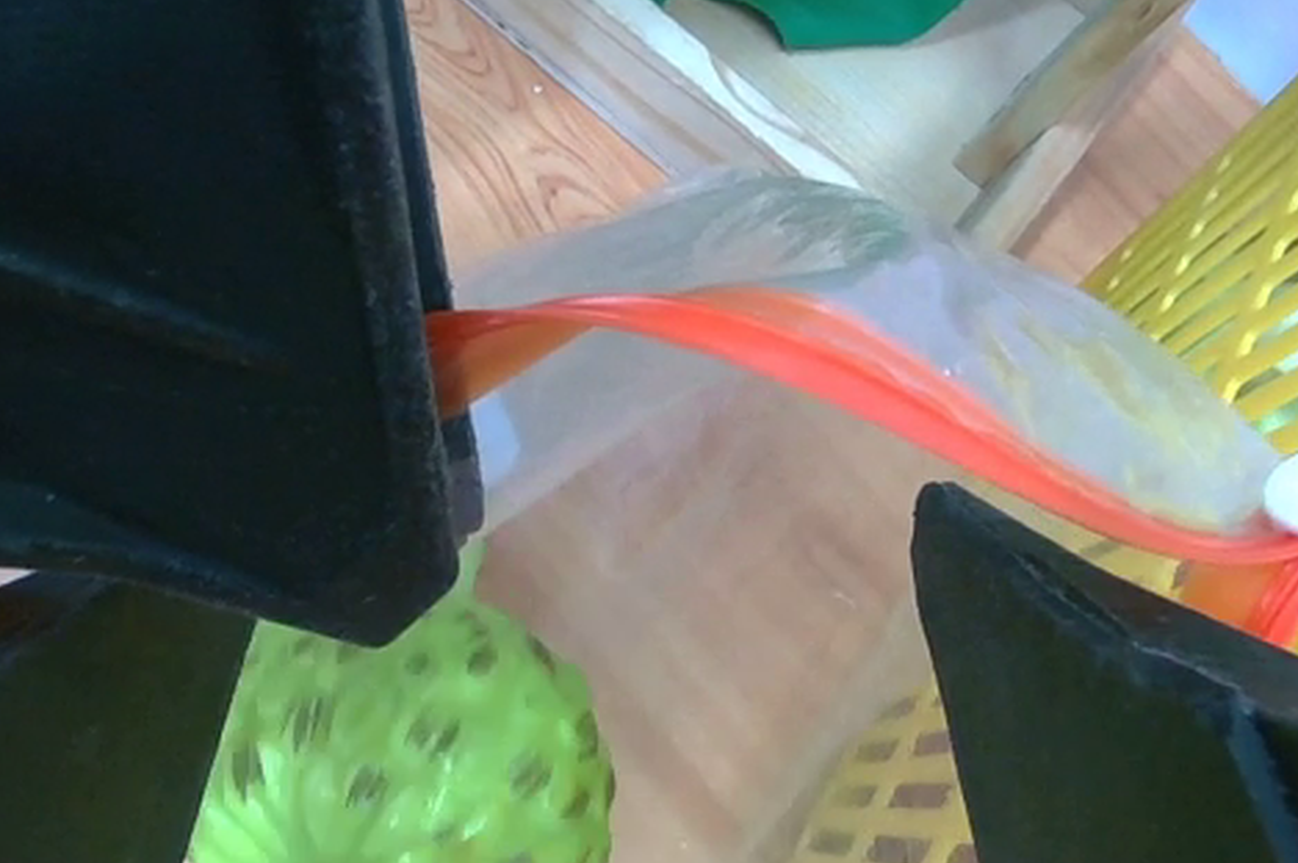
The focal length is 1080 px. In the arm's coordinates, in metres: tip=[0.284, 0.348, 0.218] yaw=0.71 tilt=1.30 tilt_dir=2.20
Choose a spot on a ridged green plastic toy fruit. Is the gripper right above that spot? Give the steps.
Ridged green plastic toy fruit: at (405, 817)
Where the gripper would land: (430, 696)
Offset right in the picture ~ -0.018 m
Offset up in the picture ~ -0.039 m
Picture right, in the arm's axes = (cos(yaw), sin(yaw)) = (cos(0.71), sin(0.71)) = (0.758, 0.652)
Picture up, in the arm's axes = (-sin(yaw), cos(yaw)) = (-0.652, 0.758)
Move = offset right * picture right + offset up * picture up = -0.018 * (0.758, 0.652) + (-0.039) * (-0.652, 0.758) = (0.012, -0.041) m
Target = tip + move = (0.284, 0.348) + (0.012, -0.041) = (0.296, 0.307) m
Length of the move = sqrt(0.012**2 + (-0.041)**2) = 0.043 m
Lined up (within 0.02 m)? 0.043 >= 0.02, so no
